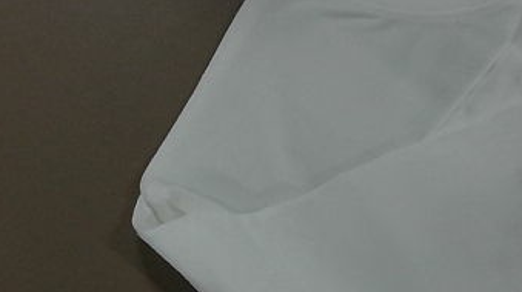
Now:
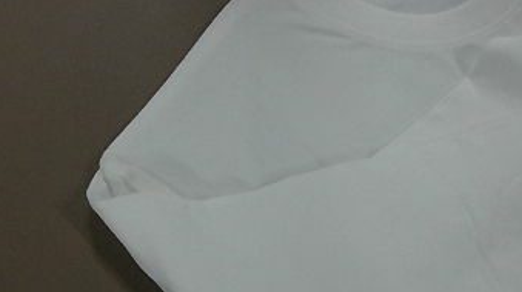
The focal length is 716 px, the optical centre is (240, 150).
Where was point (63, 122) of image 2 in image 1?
[95, 149]
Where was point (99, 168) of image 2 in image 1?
[140, 193]
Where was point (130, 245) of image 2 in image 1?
[184, 269]
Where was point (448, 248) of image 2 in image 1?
[518, 227]
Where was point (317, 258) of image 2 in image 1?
[382, 257]
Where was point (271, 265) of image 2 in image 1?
[335, 270]
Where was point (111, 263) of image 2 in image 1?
[168, 291]
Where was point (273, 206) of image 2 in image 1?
[326, 208]
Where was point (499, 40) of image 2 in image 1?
out of view
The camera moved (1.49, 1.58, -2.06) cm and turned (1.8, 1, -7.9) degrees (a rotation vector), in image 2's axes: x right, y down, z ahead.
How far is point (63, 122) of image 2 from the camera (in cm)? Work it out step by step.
Match in image 1: (95, 149)
Lens distortion: small
Corrected for the turn = (95, 149) rotated by (-1.8, -1, 7.9) degrees = (82, 151)
Parallax in y = 151 - 122 = 29 px
Pixels from centre = 151 - 150 = 1 px
Depth = (focal length * move down - pixels from centre * move ahead) / parallax = (716 * 1.58 - 1 * (-2.06)) / 29 = (1131.28 - (-2.06)) / 29 = 1133.34 / 29 = 39.1 cm
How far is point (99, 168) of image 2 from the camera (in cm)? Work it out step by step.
Match in image 1: (140, 193)
Lens distortion: small
Corrected for the turn = (140, 193) rotated by (-1.8, -1, 7.9) degrees = (121, 201)
Parallax in y = 201 - 168 = 33 px
Pixels from centre = 201 - 150 = 51 px
Depth = (focal length * move down - pixels from centre * move ahead) / parallax = (716 * 1.58 - 51 * (-2.06)) / 33 = (1131.28 - (-105.06)) / 33 = 1236.34 / 33 = 37.5 cm
